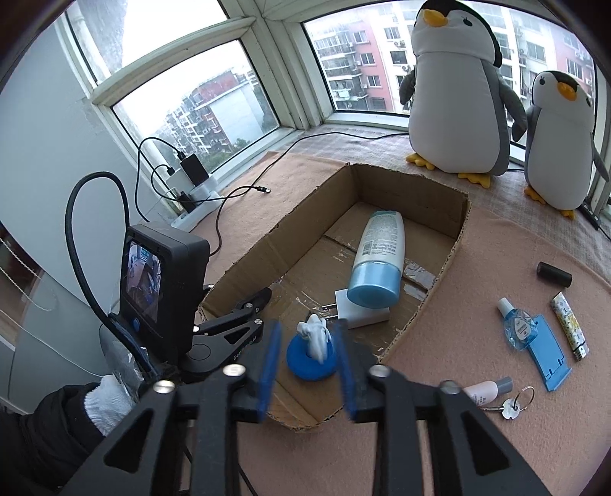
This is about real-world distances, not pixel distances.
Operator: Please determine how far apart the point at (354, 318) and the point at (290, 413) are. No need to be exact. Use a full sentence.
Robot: A string stretched from the point at (354, 318) to the point at (290, 413) would measure 0.10 meters.
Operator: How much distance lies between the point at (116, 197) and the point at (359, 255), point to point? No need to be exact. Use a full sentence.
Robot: Between the point at (116, 197) and the point at (359, 255), the distance is 0.46 meters.
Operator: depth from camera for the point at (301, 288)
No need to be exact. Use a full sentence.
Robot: The camera is separated from the point at (301, 288) by 0.27 meters.
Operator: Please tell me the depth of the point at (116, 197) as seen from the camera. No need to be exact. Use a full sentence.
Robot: From the lens, the point at (116, 197) is about 0.34 meters away.
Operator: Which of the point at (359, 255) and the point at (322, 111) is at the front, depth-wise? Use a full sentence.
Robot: Of the point at (322, 111) and the point at (359, 255), the one nearer the lens is the point at (359, 255).
